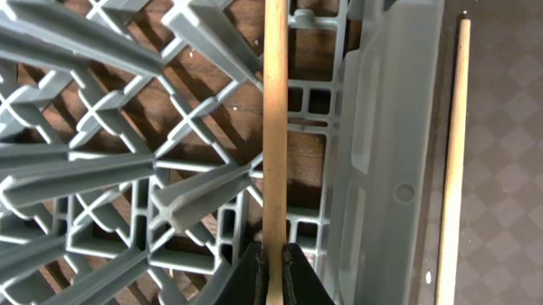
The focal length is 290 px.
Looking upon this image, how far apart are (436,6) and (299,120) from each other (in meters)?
0.09

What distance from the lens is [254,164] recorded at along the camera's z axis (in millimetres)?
151

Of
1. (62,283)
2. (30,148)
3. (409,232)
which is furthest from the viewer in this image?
(62,283)

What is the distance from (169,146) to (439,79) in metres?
0.14

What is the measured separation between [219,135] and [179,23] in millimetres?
91

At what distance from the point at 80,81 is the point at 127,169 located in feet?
0.21

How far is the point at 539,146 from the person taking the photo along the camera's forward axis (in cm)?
14.2

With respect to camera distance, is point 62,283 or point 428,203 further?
point 62,283

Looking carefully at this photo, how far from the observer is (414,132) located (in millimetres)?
60

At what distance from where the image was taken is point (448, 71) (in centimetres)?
14.6

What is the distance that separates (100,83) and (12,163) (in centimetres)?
6.2

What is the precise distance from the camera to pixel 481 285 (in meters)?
0.15

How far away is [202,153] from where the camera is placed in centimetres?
16.2

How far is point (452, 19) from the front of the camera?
0.14 meters

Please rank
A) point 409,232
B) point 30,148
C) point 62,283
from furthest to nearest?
point 62,283
point 30,148
point 409,232

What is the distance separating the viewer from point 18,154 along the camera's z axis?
137 millimetres

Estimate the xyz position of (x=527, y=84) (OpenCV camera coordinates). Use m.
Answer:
(0.123, -0.033, 0.142)

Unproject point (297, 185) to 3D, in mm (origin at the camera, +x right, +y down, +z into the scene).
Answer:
(14, 18, 157)

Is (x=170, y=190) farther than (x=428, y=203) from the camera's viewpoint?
No

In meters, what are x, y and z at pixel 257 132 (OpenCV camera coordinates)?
(-0.008, -0.011, 0.159)

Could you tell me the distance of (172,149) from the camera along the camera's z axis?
0.535 feet

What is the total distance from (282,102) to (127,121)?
11.3cm
